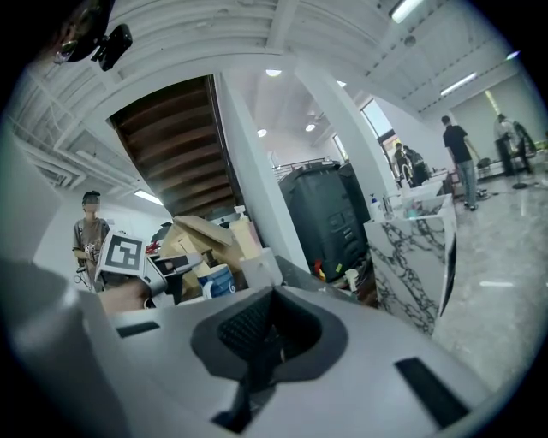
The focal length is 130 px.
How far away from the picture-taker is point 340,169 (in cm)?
111.0

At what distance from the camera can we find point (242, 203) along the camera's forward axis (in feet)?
8.107

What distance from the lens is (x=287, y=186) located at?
3.298ft

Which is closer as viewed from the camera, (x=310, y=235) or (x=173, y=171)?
(x=310, y=235)

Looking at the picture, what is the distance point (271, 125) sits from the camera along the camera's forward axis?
13.816 feet

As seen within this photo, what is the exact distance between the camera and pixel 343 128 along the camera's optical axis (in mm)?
928

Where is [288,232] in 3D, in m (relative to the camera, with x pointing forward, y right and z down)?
(0.818, 0.082, 0.071)

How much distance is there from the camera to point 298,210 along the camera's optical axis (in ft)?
3.355

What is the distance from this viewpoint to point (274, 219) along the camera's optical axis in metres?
0.858

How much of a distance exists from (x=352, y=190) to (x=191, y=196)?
2.276m

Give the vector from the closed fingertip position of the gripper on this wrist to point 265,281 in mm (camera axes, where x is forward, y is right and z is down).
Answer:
(154, -15, 75)

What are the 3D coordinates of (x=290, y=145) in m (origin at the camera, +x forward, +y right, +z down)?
(4.636, 0.604, -3.012)

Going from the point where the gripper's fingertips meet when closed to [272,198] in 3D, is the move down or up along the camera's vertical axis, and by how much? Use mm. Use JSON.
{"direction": "up", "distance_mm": 196}

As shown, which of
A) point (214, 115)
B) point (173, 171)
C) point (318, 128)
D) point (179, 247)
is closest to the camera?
point (179, 247)

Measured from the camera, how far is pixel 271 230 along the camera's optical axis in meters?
1.088

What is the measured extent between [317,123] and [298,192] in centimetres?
519.2

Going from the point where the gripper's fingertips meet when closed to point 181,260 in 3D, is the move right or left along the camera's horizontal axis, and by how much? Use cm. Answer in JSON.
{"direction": "left", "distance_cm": 16.8}

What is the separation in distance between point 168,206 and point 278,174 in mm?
3917

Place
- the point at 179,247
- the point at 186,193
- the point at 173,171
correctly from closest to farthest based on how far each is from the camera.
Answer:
the point at 179,247, the point at 173,171, the point at 186,193

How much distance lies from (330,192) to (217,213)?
123.8 cm

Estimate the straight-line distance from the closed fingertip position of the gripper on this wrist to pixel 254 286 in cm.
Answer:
19.0

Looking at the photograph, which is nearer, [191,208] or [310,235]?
[310,235]

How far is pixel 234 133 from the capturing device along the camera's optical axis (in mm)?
1117

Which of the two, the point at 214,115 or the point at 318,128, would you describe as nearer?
the point at 214,115

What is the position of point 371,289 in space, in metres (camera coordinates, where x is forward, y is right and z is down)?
(0.772, 0.720, 0.515)

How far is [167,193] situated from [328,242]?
7.625 ft

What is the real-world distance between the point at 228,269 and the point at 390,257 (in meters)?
0.818
